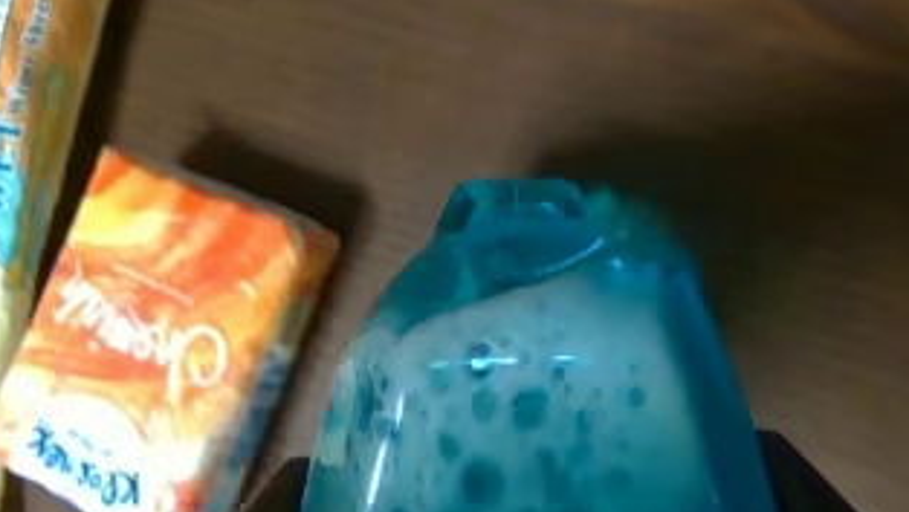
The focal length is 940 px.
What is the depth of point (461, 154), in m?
0.209
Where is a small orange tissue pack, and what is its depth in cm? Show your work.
Location: (154, 354)
Opposite edges: (38, 306), (273, 404)
Apparent size = √((273 − 38)² + (404 − 306)²) = 255 px
Physical size ≈ 5.4 cm
Distance from the camera = focal length × physical size / apparent size = 940 × 5.4 / 255 = 19.9 cm
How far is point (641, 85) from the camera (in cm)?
20.1
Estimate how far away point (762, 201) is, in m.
0.193
